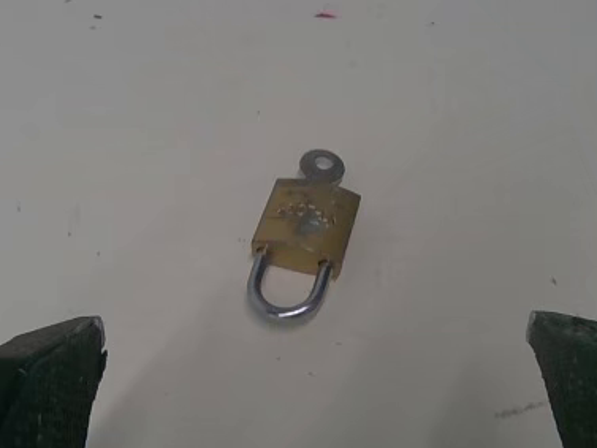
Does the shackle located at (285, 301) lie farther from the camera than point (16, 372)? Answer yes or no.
Yes.
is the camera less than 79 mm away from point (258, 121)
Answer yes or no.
No.
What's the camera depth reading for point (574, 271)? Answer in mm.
152
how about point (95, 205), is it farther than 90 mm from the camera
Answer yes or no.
Yes.
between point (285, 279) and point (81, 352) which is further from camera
point (285, 279)
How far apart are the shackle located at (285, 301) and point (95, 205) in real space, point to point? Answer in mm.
58
